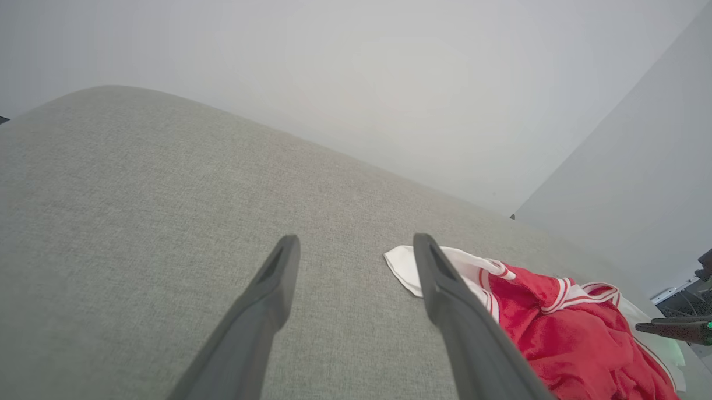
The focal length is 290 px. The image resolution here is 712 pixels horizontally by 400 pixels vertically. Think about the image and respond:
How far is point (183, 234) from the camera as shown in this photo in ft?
0.76

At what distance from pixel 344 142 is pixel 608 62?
1.875 ft

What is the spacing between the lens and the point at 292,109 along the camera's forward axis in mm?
612

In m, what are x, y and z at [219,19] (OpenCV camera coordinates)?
(-0.241, -0.321, 0.495)

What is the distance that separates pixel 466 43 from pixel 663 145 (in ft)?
1.97

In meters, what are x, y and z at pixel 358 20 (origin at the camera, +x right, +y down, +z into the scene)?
(0.004, -0.324, 0.504)

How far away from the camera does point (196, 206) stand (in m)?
0.26

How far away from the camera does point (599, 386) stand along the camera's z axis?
0.21m

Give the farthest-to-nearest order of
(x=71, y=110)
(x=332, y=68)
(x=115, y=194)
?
(x=332, y=68)
(x=71, y=110)
(x=115, y=194)

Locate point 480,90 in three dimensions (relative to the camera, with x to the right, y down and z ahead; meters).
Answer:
(0.262, -0.230, 0.587)

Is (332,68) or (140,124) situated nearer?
(140,124)

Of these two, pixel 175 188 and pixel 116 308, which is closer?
pixel 116 308

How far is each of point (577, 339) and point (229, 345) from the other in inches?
11.35

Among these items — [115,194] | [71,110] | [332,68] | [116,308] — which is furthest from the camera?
[332,68]

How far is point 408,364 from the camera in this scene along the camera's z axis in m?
0.22

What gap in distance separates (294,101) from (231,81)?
0.422ft

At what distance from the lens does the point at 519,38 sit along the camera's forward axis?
52.6 cm

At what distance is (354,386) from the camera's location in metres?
0.20

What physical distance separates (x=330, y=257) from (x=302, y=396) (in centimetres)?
10.8

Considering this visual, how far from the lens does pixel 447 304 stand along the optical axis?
0.240 ft

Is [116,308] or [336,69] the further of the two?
[336,69]

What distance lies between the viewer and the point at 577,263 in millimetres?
405

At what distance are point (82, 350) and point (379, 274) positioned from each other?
0.21 meters
